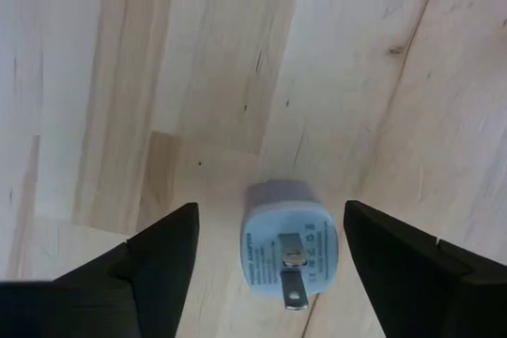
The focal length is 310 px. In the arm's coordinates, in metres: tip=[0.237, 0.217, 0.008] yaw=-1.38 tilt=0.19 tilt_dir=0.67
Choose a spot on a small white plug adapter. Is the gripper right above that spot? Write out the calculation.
Small white plug adapter: at (286, 246)
Spot straight below the gripper: (279, 217)
Gap right in the picture ≈ 0.002 m
Gap up in the picture ≈ -0.004 m
Picture right, in the arm's axes = (cos(yaw), sin(yaw)) = (cos(-1.38), sin(-1.38)) = (0.190, -0.982)
Picture up, in the arm's axes = (-sin(yaw), cos(yaw)) = (0.982, 0.190)
Move = gap right × picture right + gap up × picture up = 0.002 × (0.190, -0.982) + (-0.004) × (0.982, 0.190) = (-0.004, -0.003) m
Goal = tip + move = (0.237, 0.217) + (-0.004, -0.003) = (0.233, 0.214) m
Length of the move = √((-0.004)² + (-0.003)²) = 0.005 m
Lined up (within 0.02 m)? 0.005 < 0.02, so yes
